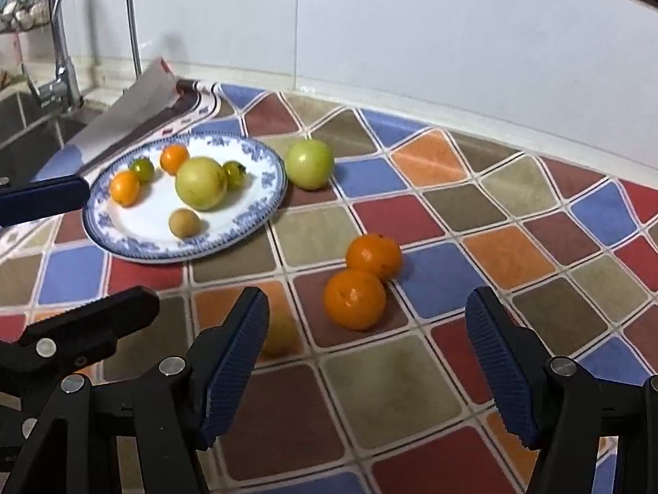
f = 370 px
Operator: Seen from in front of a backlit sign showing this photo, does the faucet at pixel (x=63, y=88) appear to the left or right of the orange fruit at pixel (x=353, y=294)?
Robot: left
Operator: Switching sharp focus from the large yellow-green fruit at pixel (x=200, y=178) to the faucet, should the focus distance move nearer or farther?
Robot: farther
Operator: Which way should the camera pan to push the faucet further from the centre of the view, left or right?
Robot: right
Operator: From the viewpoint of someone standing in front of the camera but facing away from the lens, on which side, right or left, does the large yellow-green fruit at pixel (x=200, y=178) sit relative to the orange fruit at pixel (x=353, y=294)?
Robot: left
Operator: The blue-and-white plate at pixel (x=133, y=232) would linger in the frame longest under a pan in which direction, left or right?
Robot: left
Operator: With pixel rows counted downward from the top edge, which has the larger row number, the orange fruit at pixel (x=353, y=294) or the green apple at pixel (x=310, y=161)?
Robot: the orange fruit
